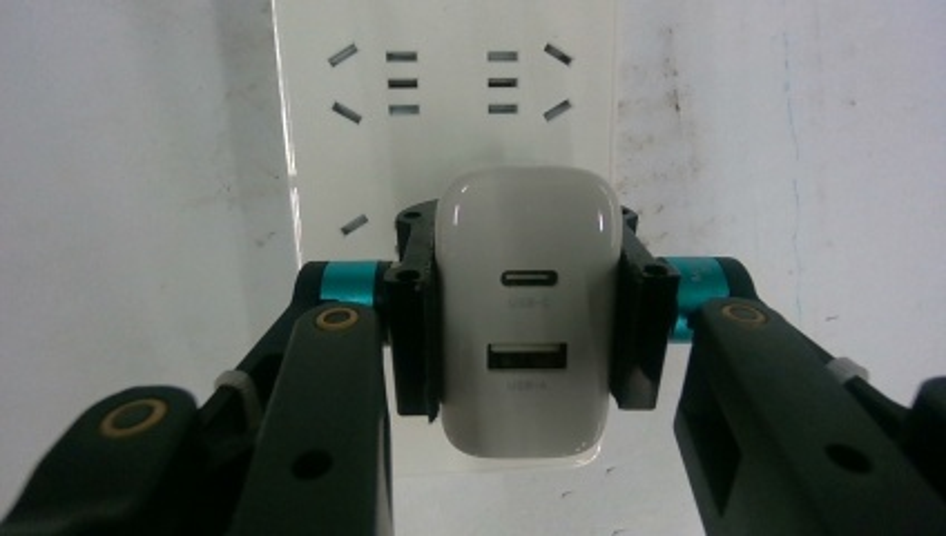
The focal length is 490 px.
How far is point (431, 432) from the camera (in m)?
0.135
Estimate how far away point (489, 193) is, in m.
0.089
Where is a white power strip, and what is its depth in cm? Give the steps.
Position in the image: (438, 88)
Edge pixels: (286, 129), (610, 129)
Apparent size = 610 - 286 = 324 px
Actual size ~ 8.3 cm
Depth = focal length * actual size / apparent size = 490 * 8.3 / 324 = 12.6 cm
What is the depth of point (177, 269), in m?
0.155
